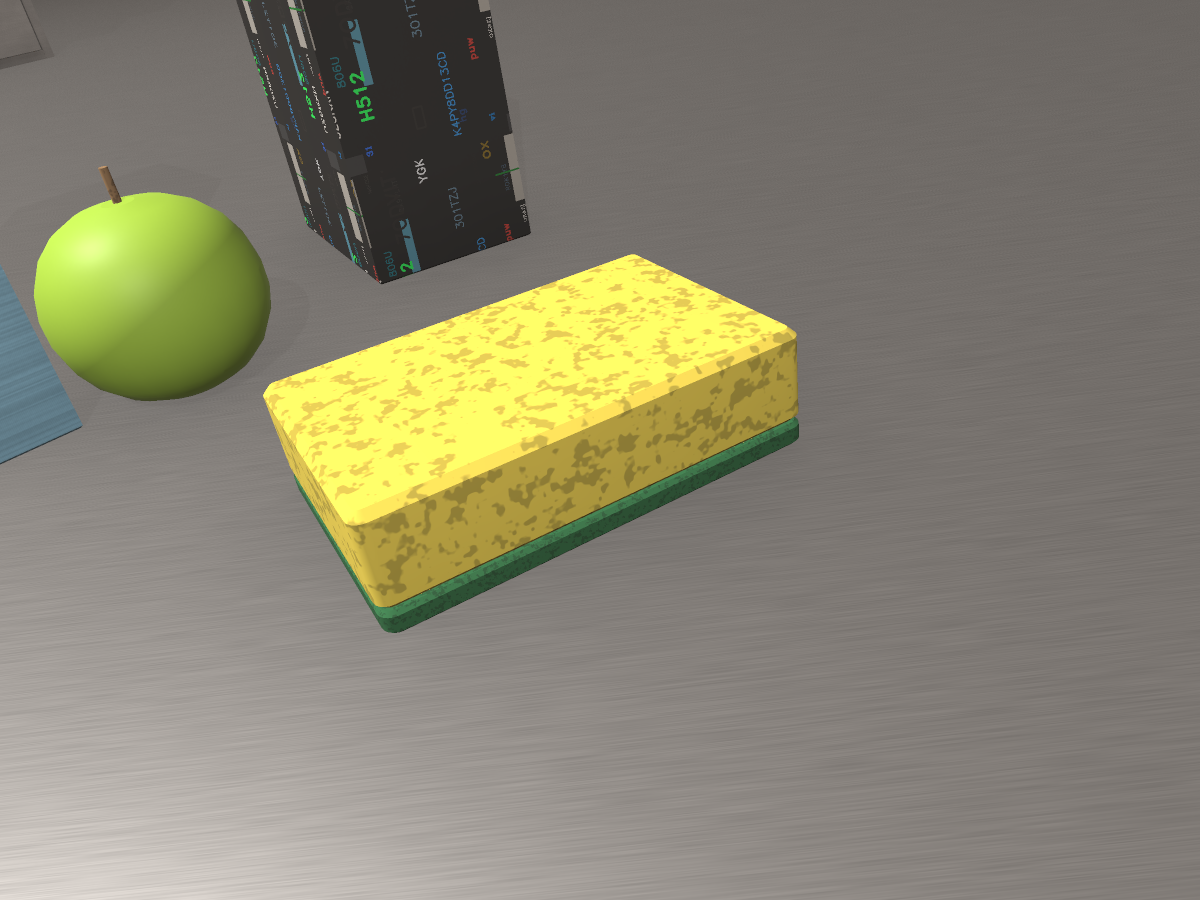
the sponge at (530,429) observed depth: 190 millimetres
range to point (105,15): 1527 millimetres
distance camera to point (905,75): 506 millimetres
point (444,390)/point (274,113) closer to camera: point (444,390)
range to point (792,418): 225 millimetres
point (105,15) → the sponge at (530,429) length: 1707 millimetres
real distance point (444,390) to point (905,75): 405 millimetres
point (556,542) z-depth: 200 millimetres
